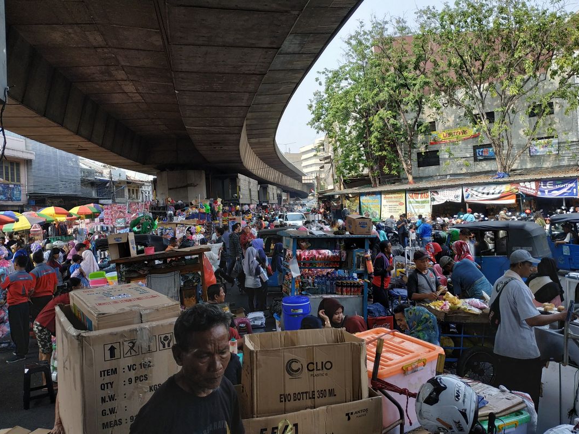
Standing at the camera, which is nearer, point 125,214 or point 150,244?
point 150,244

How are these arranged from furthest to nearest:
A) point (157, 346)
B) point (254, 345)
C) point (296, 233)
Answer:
point (296, 233), point (254, 345), point (157, 346)

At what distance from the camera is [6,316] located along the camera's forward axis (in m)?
8.71

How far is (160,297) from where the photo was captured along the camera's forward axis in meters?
2.69

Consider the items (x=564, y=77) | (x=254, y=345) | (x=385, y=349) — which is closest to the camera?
(x=254, y=345)

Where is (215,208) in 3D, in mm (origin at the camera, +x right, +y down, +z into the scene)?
(-3870, -470, 20854)

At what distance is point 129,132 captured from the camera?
50.3ft

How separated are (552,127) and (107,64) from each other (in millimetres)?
27844

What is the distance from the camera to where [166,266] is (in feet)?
23.2

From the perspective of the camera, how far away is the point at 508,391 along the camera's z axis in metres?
3.12

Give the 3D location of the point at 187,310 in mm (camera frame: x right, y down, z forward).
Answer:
(-545, 498, 2127)

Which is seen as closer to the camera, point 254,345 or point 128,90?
point 254,345

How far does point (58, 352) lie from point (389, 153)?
31.3 metres

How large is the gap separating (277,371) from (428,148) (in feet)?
104

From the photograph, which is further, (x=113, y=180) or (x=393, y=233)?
(x=113, y=180)

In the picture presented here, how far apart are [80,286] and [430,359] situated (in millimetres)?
5102

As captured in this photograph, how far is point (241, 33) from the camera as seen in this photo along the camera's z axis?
18.4ft

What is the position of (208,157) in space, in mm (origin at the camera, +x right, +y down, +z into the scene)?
(-3680, -2733, 18102)

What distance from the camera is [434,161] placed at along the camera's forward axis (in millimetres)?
31536

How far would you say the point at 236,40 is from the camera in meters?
5.83

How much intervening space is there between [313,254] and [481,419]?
5.64m

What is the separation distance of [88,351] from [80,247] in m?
10.0

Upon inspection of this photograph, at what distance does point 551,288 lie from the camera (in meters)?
5.90
